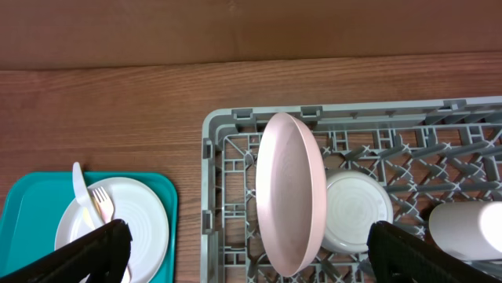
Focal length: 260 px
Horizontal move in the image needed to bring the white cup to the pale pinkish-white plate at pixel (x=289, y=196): left.
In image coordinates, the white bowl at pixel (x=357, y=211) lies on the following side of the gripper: right.
